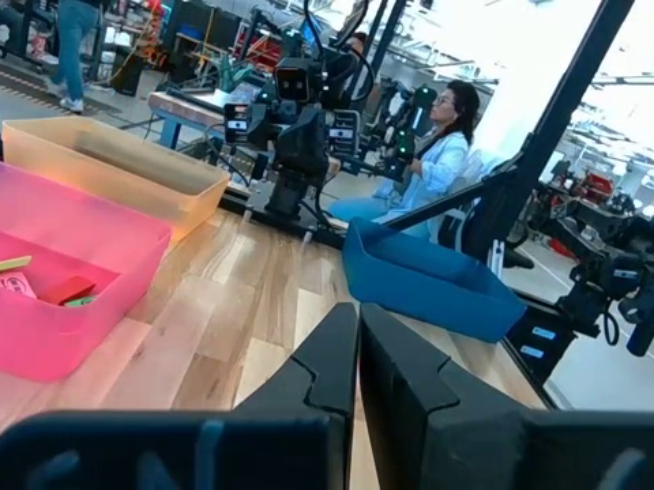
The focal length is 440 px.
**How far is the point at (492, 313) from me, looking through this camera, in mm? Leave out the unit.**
615

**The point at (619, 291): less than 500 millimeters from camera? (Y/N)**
N

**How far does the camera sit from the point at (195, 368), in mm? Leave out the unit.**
364

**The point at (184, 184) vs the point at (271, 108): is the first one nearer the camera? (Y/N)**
N

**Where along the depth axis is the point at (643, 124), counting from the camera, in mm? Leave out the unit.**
3877

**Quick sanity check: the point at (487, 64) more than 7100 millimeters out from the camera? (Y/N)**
N

